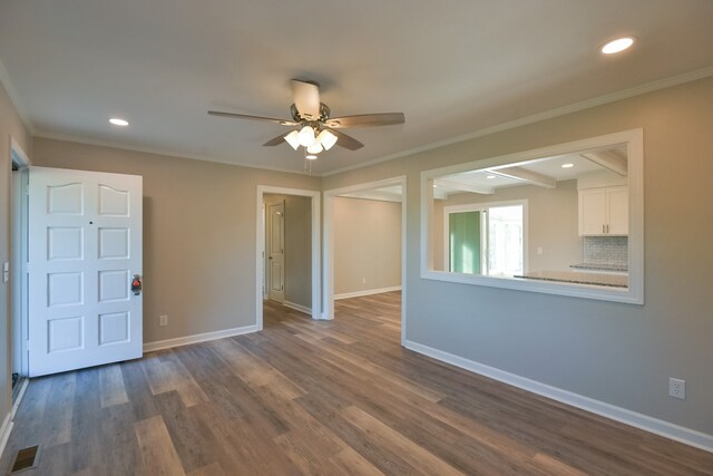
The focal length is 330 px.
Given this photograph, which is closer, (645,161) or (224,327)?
(645,161)

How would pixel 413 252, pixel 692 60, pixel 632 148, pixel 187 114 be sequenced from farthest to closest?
pixel 413 252 → pixel 187 114 → pixel 632 148 → pixel 692 60

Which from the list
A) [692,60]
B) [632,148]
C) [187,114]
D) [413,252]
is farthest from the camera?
[413,252]

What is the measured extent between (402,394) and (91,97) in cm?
359

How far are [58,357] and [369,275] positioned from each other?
5.76 metres

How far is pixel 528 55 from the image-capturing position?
2039mm

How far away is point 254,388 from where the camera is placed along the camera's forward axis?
3.11 m

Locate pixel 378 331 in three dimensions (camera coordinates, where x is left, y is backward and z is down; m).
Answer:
(-0.32, -4.98, 1.40)

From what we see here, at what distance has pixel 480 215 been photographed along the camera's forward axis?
7.63m

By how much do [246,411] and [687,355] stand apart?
3255 millimetres

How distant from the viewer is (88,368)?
3.58 metres

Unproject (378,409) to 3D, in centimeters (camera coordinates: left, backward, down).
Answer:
(-18, -272, 140)

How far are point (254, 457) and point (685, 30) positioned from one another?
3.50 metres

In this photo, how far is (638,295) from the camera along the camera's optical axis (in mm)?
2477

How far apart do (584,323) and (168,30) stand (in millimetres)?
3559

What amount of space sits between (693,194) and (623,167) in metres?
2.55

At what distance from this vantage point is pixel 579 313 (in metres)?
2.79

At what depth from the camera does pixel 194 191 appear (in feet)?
14.7

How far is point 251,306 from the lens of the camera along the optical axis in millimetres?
4980

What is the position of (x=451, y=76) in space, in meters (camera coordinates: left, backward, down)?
(-0.66, -2.31, -1.12)

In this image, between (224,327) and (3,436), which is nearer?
(3,436)

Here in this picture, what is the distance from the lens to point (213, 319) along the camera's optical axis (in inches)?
183

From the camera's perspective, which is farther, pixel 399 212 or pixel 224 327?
pixel 399 212
